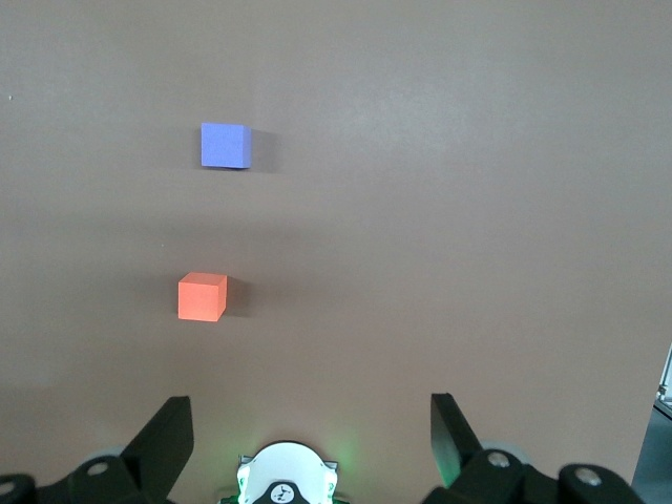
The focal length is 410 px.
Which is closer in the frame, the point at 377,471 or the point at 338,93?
the point at 338,93

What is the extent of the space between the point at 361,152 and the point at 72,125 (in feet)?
1.47

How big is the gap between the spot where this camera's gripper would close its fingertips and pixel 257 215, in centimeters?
52.3

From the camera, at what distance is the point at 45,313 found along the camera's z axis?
2.272 ft

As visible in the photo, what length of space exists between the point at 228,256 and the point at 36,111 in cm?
36.3

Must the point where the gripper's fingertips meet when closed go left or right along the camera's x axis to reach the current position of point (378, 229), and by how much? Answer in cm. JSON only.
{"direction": "right", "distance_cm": 7.6}

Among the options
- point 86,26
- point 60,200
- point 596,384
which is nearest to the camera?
point 86,26

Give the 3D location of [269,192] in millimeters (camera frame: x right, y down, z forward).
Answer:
(-111, -98, 650)

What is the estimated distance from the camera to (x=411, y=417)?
748mm

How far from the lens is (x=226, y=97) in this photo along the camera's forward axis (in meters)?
0.62

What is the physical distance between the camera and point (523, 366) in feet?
2.38

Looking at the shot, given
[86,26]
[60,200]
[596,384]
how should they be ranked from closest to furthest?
1. [86,26]
2. [60,200]
3. [596,384]

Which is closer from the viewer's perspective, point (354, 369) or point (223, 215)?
point (223, 215)

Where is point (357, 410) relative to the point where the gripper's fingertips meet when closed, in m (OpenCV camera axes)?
(0.045, 0.227, 0.579)

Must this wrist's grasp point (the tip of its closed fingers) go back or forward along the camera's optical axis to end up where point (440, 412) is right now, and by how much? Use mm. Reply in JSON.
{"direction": "back", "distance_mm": 27}

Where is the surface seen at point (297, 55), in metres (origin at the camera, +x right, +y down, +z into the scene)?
(-0.061, -0.296, 0.603)

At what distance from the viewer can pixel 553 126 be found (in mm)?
630

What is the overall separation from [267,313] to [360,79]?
16.02 inches

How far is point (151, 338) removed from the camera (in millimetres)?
706

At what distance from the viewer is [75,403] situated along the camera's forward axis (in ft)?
2.41

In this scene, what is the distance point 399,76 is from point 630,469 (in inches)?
33.57

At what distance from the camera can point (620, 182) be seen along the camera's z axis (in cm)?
65.2

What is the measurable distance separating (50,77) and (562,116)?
783 mm

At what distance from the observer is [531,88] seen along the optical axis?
2.025ft

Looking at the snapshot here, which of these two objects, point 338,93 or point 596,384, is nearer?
point 338,93

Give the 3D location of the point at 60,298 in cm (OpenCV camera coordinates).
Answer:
(-47.5, 7.7, 68.7)

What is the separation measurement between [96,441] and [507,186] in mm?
865
